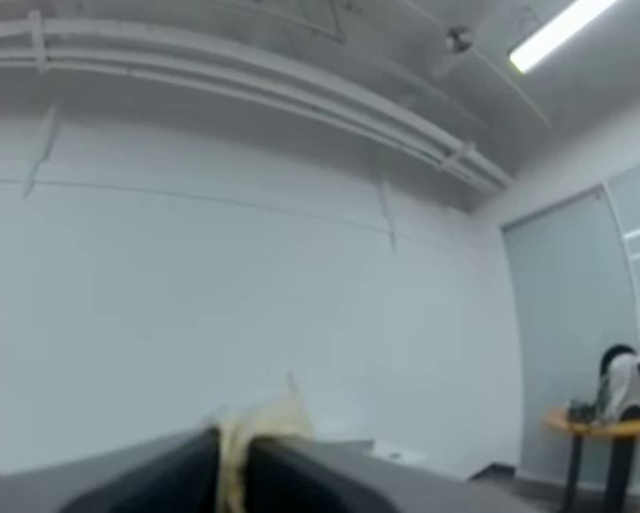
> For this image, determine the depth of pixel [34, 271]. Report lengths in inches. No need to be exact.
About 37 inches
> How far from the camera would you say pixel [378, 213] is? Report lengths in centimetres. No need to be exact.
About 234 centimetres
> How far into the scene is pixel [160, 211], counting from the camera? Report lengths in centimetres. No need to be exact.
About 140 centimetres
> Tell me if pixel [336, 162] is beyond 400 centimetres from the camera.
No
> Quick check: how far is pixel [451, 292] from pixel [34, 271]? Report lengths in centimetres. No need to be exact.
About 303 centimetres
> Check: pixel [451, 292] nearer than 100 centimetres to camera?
No
